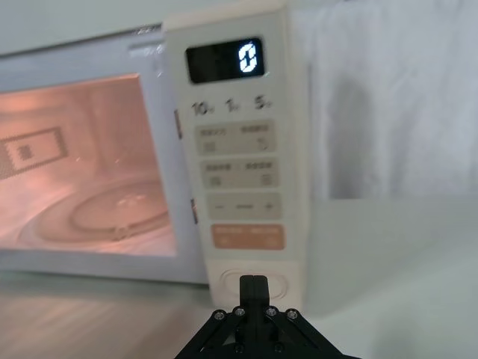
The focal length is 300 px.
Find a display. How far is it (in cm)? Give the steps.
Location: (225, 60)
Edge pixels: (188, 65), (263, 55)
Span in pixels = sqrt((263 - 188)^2 + (65 - 55)^2) = 76 px
Physical span ≈ 5.0 cm
Depth = focal length * physical span / span in pixels = 300 * 5.0 / 76 = 19.7 cm
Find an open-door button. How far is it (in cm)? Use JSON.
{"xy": [277, 286], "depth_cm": 24.2}
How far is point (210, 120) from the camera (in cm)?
20.6
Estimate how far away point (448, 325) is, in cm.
24.0
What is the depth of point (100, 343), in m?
0.261
